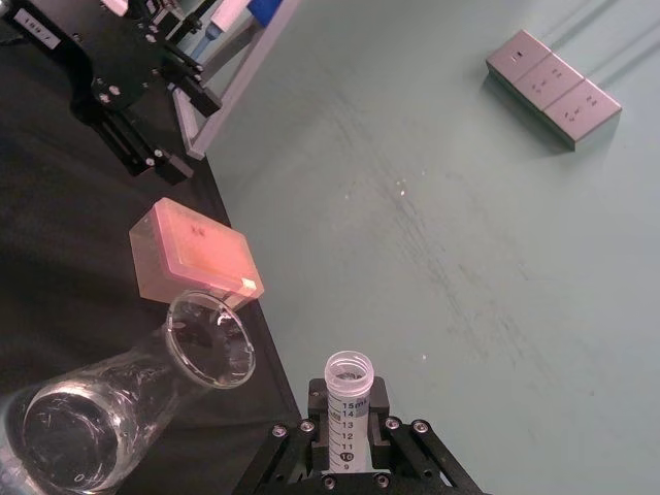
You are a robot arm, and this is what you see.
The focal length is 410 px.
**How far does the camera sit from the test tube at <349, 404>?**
Roughly 0.141 m

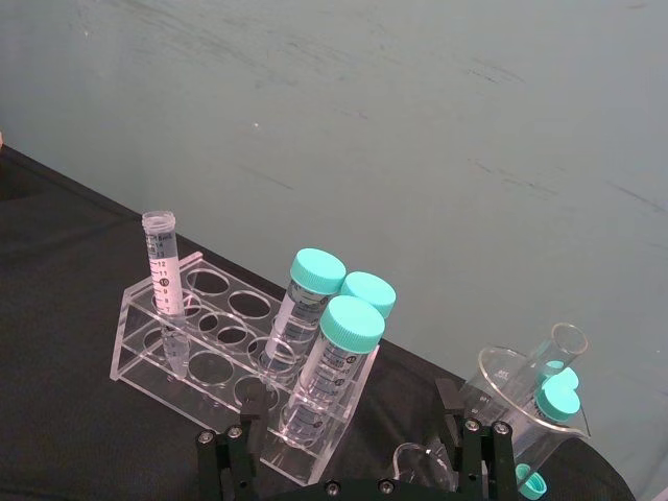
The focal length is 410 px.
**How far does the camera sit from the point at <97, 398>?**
Roughly 0.268 m

